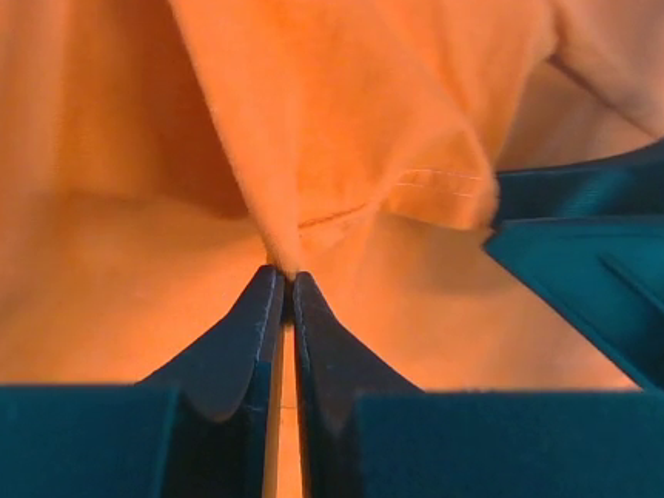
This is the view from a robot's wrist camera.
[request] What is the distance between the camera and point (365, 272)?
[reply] 23.1cm.
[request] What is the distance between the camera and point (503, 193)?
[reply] 22.8cm.
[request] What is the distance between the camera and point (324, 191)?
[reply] 19.1cm.
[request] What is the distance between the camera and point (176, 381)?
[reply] 7.9cm.
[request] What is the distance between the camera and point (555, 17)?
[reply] 21.9cm.
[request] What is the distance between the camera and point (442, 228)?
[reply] 24.6cm.
